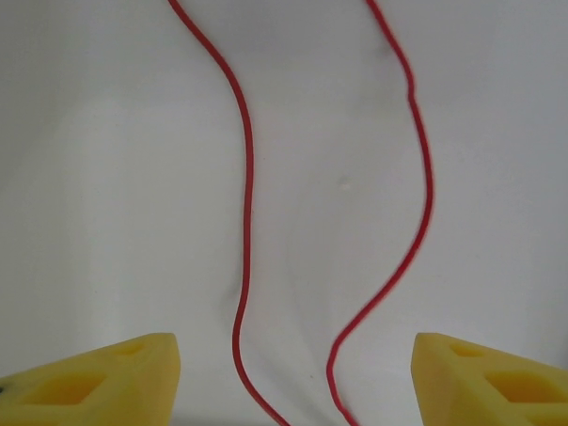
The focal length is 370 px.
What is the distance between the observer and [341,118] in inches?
6.00

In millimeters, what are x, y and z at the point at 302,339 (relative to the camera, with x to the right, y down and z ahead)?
(9, 60, 173)

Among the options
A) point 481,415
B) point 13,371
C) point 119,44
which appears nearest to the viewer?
point 481,415

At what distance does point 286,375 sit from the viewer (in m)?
0.178

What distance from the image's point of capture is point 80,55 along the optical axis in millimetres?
152

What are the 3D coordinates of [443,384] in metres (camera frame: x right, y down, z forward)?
(0.033, 0.036, 0.075)

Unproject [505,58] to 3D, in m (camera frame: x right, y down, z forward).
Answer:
(0.086, -0.060, 0.141)

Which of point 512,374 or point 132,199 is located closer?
point 512,374

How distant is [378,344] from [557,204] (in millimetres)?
96

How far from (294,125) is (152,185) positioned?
6.9 centimetres

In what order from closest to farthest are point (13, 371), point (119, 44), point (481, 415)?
point (481, 415) → point (119, 44) → point (13, 371)

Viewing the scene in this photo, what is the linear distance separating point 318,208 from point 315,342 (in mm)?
64

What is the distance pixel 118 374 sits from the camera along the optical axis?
0.069m

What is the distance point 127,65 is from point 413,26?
119 millimetres

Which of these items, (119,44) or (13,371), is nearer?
(119,44)

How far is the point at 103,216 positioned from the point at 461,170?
158mm

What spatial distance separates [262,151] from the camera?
15.8cm

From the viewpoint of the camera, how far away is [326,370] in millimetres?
175

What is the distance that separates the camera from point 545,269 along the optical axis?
0.504 feet

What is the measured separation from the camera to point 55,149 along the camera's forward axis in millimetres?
155

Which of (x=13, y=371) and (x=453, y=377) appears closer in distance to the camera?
(x=453, y=377)

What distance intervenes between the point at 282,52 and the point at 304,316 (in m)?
0.116

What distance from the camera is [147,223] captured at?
0.170 meters
